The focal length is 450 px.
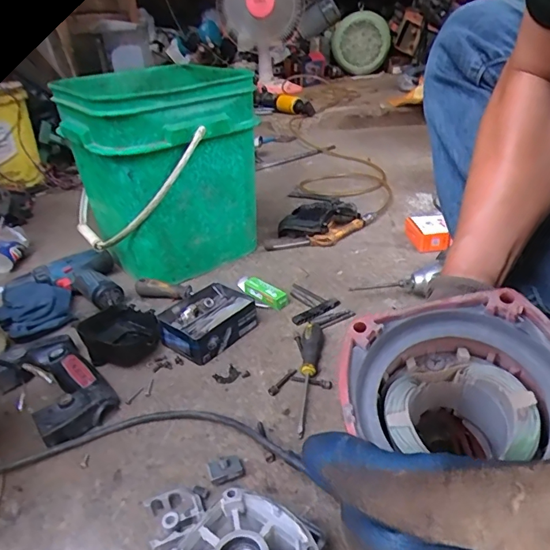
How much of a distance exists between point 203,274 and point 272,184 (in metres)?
0.536

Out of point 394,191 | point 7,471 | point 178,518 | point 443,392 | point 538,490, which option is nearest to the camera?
point 538,490

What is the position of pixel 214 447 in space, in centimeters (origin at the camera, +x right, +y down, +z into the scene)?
(-7.0, 20.1, 52.9)

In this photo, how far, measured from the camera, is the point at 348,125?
1785 millimetres

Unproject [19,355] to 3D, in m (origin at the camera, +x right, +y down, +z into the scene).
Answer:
(-0.366, 0.115, 0.647)

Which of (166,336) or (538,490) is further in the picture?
(166,336)

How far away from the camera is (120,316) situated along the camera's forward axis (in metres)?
0.751

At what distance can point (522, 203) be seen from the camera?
36.2 cm

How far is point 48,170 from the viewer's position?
1.659 meters

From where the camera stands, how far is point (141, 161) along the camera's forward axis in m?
0.720

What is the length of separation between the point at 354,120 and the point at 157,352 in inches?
56.45

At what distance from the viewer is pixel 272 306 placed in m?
0.760

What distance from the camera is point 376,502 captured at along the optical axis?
0.146 metres

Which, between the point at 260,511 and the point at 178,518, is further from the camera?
the point at 178,518

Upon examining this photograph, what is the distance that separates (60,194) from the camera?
154.5 centimetres

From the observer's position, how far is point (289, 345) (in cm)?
67.7

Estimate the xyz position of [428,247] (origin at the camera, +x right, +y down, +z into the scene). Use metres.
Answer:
(0.297, -0.054, 0.875)

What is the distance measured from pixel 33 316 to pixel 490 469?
77.1 cm

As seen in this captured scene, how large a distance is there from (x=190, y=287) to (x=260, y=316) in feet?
0.475

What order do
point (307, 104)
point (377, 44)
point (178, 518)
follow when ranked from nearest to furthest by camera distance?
point (178, 518)
point (307, 104)
point (377, 44)

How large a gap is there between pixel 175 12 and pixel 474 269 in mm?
2653

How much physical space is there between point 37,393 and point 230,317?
0.280 metres

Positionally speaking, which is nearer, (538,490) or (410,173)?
(538,490)
